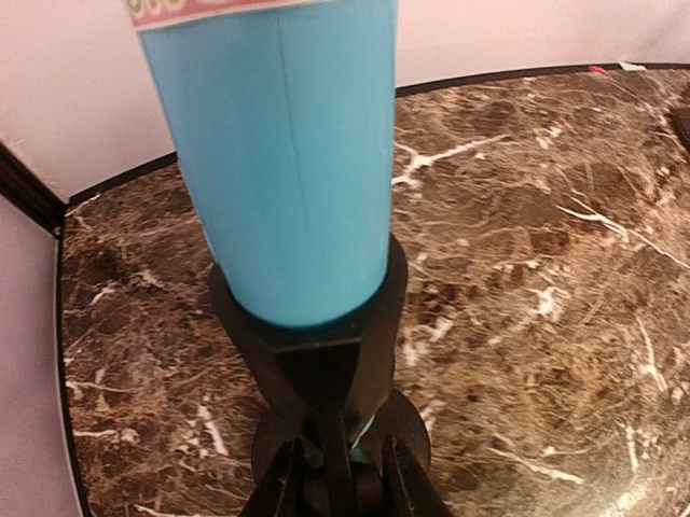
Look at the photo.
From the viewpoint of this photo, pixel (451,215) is 28.9 cm away.
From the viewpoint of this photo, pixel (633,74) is 37.6 cm away.
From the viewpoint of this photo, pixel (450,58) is 35.2 cm away.
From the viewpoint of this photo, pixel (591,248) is 27.0 cm away.
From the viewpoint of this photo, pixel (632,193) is 29.1 cm away.
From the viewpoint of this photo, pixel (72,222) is 31.2 cm away.
